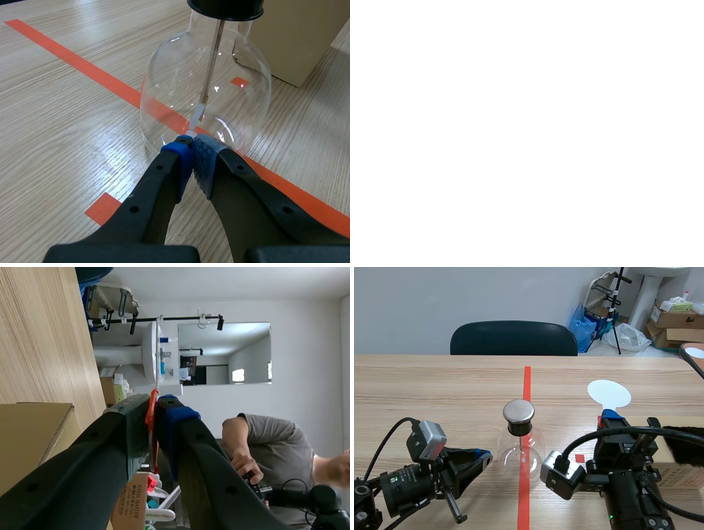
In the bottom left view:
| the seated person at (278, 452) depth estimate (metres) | 1.0 |
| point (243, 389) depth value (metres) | 2.5 |
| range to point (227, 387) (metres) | 2.5 |
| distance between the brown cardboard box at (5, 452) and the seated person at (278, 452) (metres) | 1.0 |
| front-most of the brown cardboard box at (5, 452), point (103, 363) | brown cardboard box at (5, 452) |
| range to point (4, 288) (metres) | 0.3 |
